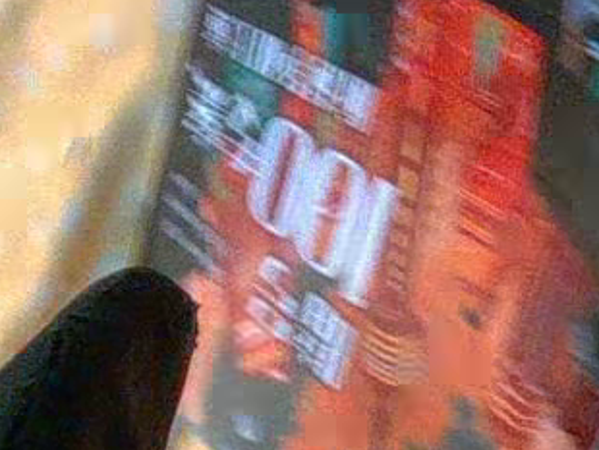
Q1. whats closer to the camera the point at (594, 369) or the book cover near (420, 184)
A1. point at (594, 369)

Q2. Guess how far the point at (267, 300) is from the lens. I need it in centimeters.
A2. 15.1

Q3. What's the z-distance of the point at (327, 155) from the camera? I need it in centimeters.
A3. 13.5

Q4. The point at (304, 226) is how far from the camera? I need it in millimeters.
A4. 141

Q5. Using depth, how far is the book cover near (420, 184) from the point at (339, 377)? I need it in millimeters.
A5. 39

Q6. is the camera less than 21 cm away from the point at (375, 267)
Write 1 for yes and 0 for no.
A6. 1

